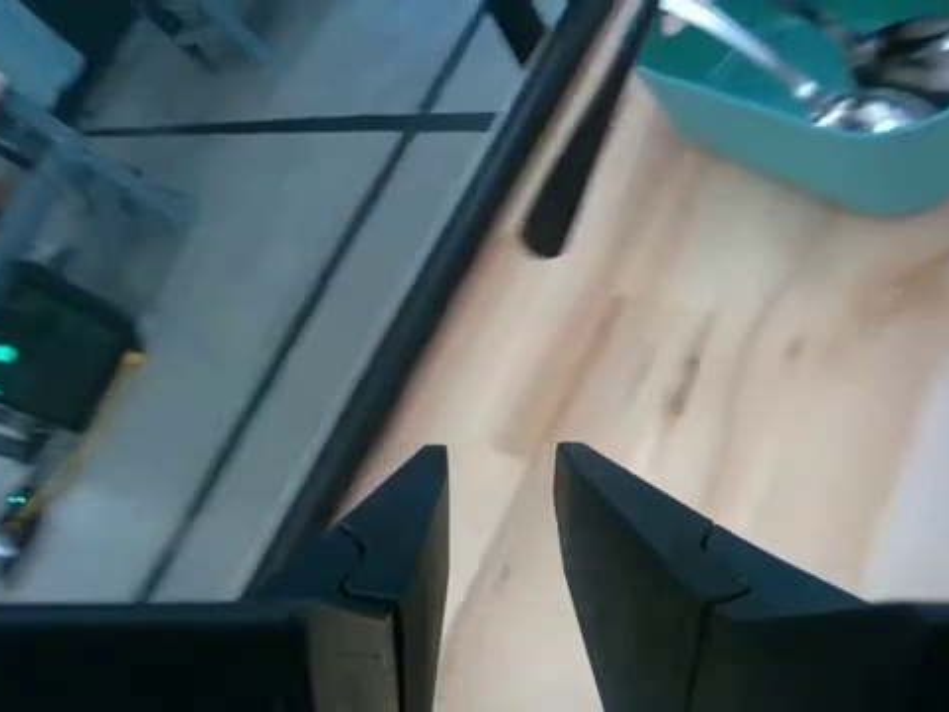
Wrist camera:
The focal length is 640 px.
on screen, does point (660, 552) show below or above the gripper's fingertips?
In the image, point (660, 552) is below the gripper's fingertips.

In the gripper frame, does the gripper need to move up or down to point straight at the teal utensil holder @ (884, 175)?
In gripper coordinates, pointing straight at the teal utensil holder @ (884, 175) requires the gripper to move up.

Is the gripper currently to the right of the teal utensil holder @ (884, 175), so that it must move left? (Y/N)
N

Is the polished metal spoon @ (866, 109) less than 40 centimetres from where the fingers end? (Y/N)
Y

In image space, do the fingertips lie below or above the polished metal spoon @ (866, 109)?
In the photo, the fingertips are below the polished metal spoon @ (866, 109).

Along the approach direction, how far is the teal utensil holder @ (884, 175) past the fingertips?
The teal utensil holder @ (884, 175) is 0.136 metres ahead.

